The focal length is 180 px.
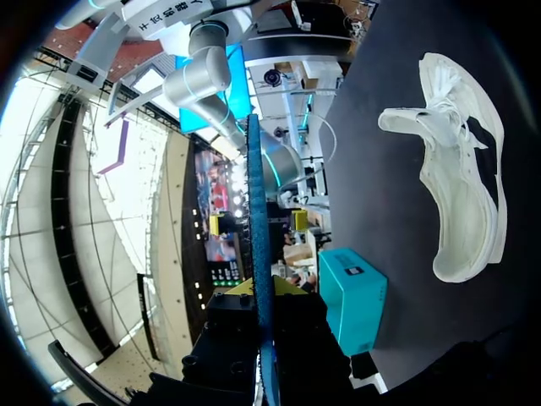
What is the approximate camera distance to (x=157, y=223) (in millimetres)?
4875

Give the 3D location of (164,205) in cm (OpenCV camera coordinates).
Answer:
(-343.5, -7.5, 518.3)

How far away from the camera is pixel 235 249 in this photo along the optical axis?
6609 mm

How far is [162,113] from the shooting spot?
165.80 inches

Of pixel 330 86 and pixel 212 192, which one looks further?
pixel 212 192

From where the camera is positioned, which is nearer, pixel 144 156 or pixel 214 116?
pixel 214 116

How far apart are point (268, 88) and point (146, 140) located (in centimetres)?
386.3

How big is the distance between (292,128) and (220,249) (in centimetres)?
552.6

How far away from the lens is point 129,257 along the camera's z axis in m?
3.885

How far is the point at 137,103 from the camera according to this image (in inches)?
61.65

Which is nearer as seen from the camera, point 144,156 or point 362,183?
point 362,183

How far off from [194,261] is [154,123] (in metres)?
5.058

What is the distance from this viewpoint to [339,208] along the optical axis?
0.836 m

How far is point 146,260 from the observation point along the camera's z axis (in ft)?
14.165

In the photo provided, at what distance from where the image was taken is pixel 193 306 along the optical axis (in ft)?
17.794

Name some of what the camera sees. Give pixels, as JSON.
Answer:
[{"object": "insole", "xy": [256, 255]}]

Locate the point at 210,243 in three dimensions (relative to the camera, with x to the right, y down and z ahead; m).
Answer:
(-2.284, 1.392, 6.613)

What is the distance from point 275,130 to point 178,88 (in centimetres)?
505.4
